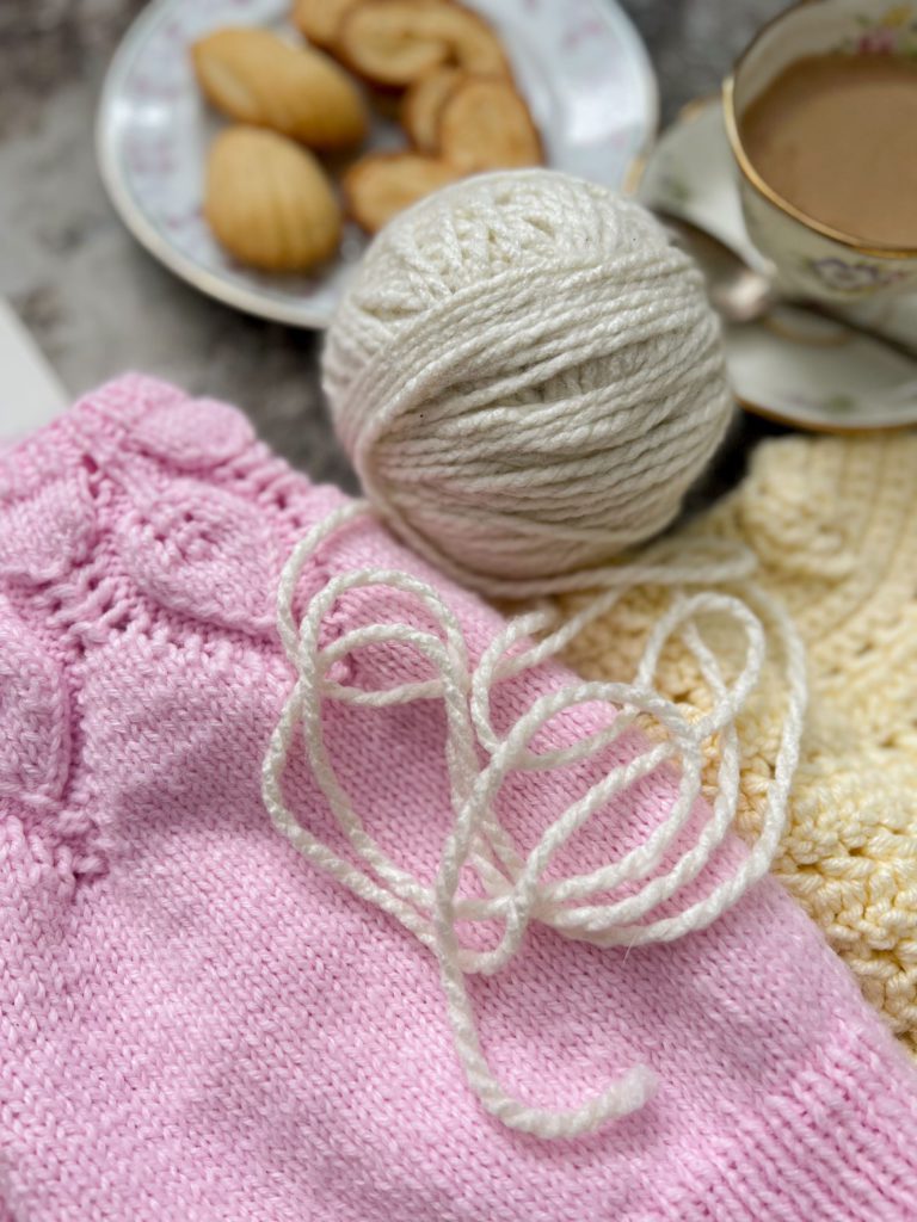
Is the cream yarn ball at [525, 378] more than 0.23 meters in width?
no
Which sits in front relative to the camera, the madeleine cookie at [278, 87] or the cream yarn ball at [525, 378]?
the cream yarn ball
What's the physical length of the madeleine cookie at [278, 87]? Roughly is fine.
0.06 meters
